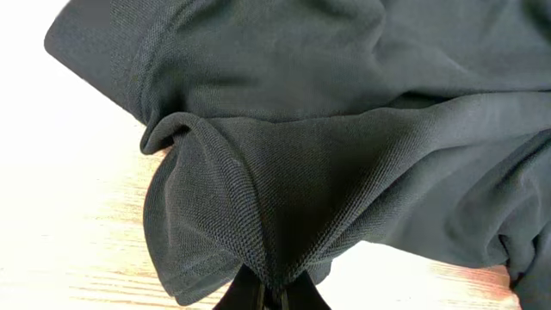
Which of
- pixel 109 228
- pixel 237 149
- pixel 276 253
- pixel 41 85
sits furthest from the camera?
pixel 109 228

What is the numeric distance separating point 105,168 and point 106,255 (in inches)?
2.38

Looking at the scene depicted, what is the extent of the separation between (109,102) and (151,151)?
39mm

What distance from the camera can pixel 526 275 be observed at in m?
0.290

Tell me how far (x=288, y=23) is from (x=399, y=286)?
250 millimetres

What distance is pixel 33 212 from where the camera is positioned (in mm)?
171

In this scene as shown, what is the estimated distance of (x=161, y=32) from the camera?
5.86 inches

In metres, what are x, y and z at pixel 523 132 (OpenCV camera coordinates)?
(0.211, -0.020, 0.236)

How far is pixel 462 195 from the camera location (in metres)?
0.244

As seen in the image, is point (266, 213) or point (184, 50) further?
point (184, 50)

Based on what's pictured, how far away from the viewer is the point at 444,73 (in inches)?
8.29

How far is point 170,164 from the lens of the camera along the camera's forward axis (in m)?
0.168

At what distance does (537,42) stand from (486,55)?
52mm

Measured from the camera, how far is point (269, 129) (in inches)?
6.34

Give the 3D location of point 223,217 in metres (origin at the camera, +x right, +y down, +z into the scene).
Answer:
(-0.018, 0.021, 0.097)

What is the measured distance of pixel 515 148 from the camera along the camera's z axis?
245 millimetres

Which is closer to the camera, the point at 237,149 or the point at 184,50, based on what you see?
the point at 237,149

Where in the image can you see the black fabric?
[284, 172]
